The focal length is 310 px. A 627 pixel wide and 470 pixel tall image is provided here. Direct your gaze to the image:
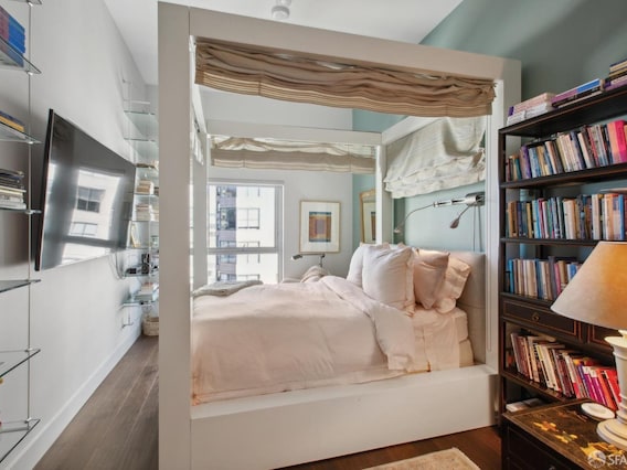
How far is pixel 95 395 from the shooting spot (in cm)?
240

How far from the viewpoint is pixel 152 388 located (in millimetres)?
2506

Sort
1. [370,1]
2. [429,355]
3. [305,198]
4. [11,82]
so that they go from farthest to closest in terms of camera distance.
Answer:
1. [305,198]
2. [370,1]
3. [429,355]
4. [11,82]

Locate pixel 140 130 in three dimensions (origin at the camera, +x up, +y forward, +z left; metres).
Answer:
(1.19, 3.53, 1.98)

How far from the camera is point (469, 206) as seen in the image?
8.25 feet

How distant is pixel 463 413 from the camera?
1.98 m

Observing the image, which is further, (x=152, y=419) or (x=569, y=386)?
(x=152, y=419)

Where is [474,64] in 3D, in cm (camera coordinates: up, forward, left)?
(110, 202, -103)

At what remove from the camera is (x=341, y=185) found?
15.9ft

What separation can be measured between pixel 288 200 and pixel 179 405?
3387 mm

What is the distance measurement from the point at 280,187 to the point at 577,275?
3910mm

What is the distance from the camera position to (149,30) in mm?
2982

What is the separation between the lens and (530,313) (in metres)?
1.72

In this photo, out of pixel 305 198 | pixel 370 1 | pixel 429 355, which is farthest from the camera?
pixel 305 198

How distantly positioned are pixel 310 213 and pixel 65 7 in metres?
3.32

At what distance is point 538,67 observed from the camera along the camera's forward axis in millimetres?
2042

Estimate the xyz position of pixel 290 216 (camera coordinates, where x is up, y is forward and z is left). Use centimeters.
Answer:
(27, 462, 34)

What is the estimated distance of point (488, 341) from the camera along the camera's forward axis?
2122 millimetres

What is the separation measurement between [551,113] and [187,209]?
1890mm

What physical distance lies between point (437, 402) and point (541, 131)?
69.1 inches

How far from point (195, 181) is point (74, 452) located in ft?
9.79

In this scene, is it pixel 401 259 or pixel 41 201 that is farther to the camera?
pixel 401 259

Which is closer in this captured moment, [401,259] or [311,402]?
[311,402]
